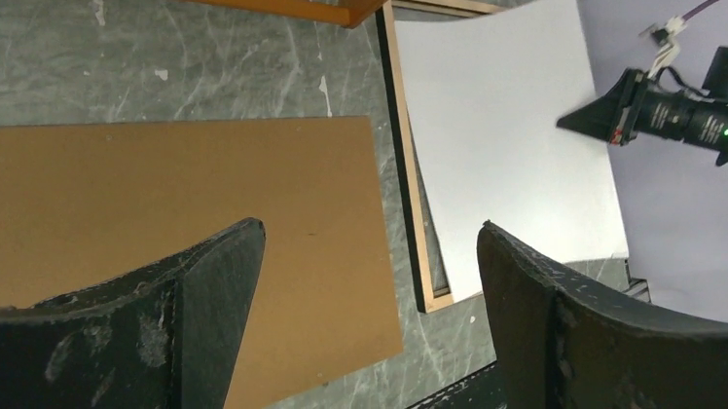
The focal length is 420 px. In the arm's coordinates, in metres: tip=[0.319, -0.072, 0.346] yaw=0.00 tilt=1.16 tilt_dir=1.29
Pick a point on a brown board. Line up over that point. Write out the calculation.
Brown board: at (101, 197)
Spot straight below the gripper: (204, 246)
Offset right in the image ~ -0.094 m
Offset up in the image ~ 0.042 m
Image right, in the arm's axes = (cos(yaw), sin(yaw)) = (cos(0.00), sin(0.00)) = (1.000, 0.000)
Image up, in the arm's axes = (-sin(yaw), cos(yaw)) = (0.000, 1.000)
Move = offset right * image right + offset up * image up = -0.094 * (1.000, 0.000) + 0.042 * (0.000, 1.000) = (-0.094, 0.042) m
Target = tip + move = (0.319, -0.072) + (-0.094, 0.042) = (0.225, -0.030) m
Distance to move = sqrt((-0.094)**2 + 0.042**2) = 0.103 m
Lined up to begin with (within 0.02 m)? 0.103 >= 0.02, so no
